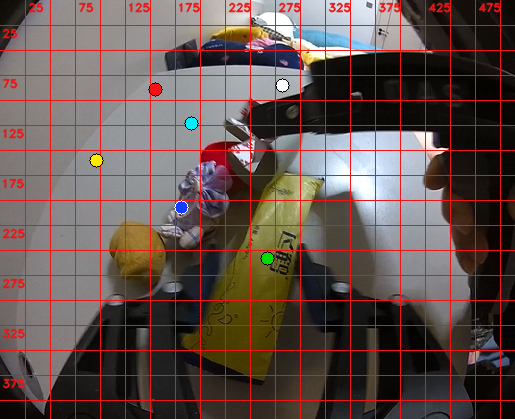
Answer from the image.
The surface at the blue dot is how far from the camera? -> 0.120 m.
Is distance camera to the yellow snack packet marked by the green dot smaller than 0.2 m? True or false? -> True.
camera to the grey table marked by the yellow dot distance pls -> 0.179 m.
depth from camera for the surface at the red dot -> 0.277 m.
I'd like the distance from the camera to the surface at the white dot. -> 0.269 m.
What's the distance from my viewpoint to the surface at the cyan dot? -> 0.209 m.
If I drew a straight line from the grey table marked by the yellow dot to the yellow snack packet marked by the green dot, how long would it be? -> 0.234 m.
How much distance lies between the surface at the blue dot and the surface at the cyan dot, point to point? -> 0.134 m.
